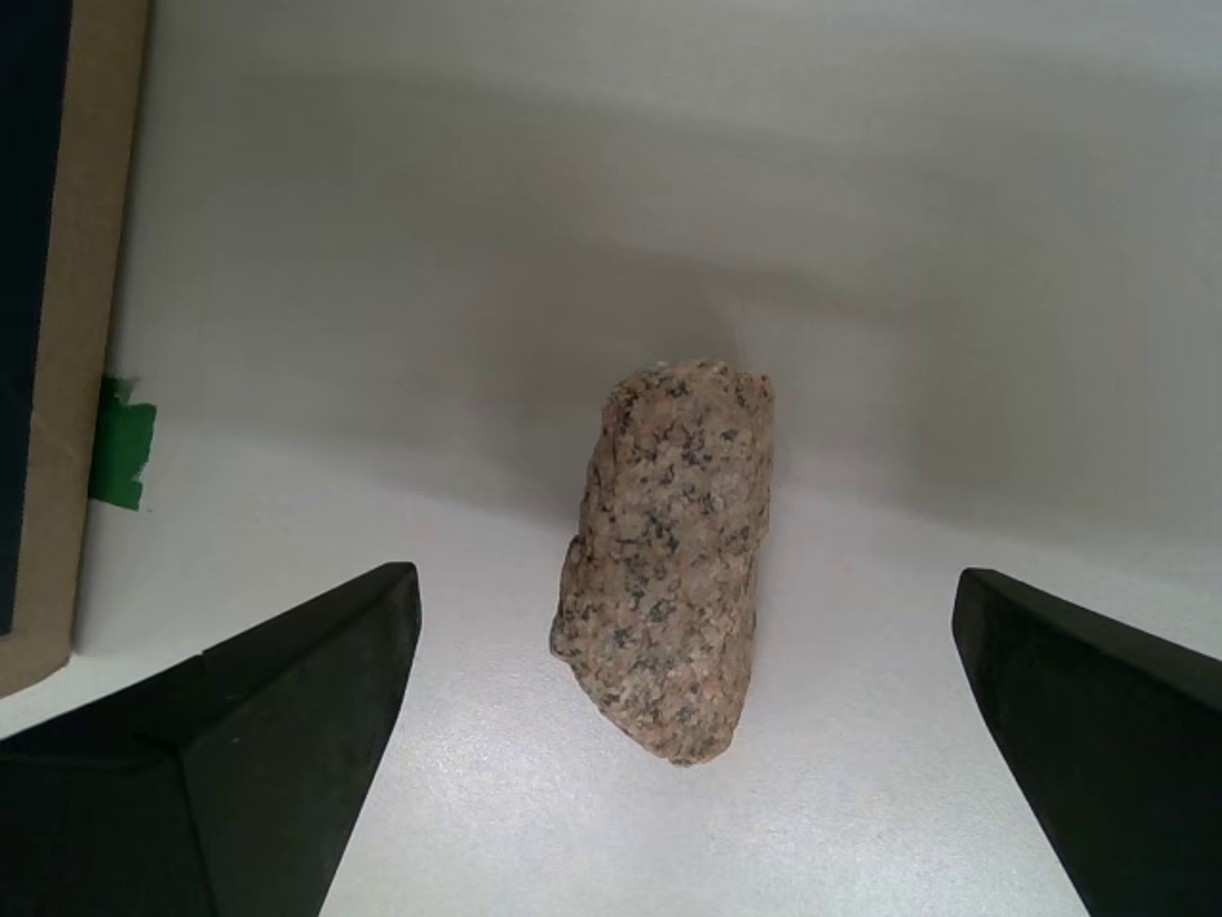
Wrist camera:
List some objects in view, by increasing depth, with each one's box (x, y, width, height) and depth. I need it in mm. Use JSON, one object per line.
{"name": "speckled brown stone", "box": [550, 361, 223, 405], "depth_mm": 110}
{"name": "brown cardboard box", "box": [0, 0, 147, 695], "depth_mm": 137}
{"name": "green tape piece", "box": [90, 376, 67, 134], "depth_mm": 153}

